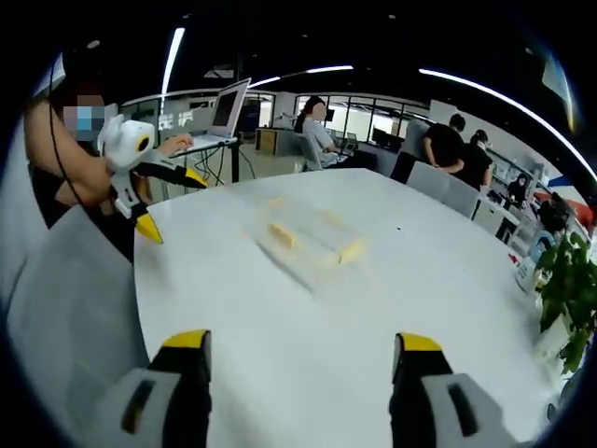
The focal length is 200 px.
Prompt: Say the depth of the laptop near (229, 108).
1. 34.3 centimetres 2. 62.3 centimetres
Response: 2.

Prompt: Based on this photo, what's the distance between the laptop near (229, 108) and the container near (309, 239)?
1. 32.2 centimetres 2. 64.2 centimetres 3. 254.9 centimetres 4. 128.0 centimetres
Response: 2.

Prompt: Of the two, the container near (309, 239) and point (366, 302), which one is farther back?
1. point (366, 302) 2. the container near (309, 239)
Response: 2.

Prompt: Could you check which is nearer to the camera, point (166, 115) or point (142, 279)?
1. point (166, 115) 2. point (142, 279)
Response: 2.

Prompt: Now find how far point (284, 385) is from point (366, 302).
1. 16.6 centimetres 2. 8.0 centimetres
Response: 1.

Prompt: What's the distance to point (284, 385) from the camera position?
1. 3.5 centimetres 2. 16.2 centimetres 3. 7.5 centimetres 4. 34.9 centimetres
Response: 2.

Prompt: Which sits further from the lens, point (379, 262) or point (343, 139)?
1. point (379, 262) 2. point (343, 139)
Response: 2.

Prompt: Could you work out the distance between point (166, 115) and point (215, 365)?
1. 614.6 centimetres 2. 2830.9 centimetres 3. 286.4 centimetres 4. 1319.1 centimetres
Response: 1.

